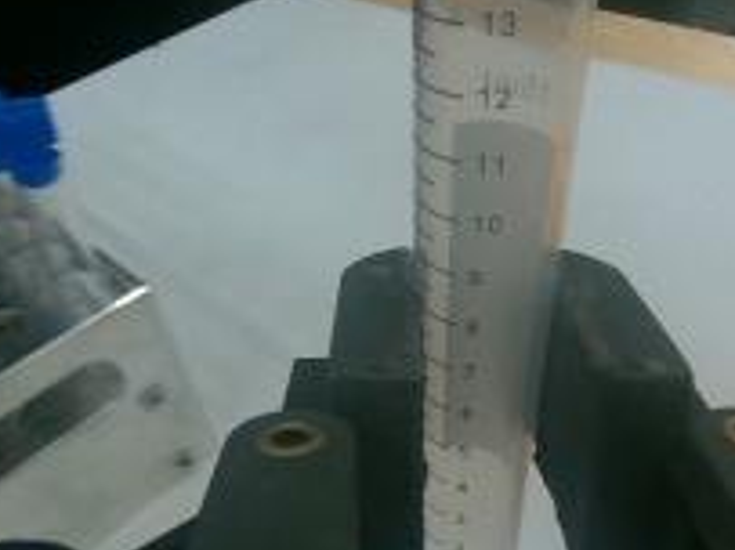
Along the viewing direction, how far away is pixel x=541, y=381 in mm?
Answer:
About 92 mm.
Along the viewing direction, how far away is pixel x=106, y=110 in mm?
Answer:
About 507 mm.
Along the viewing direction, how far away is pixel x=566, y=37 in mm?
Answer:
About 69 mm.
Along the viewing direction, how far away is pixel x=284, y=189 in mm?
Answer:
About 400 mm.
Along the viewing direction, how far away is pixel x=515, y=229 in mm?
Answer:
About 77 mm.
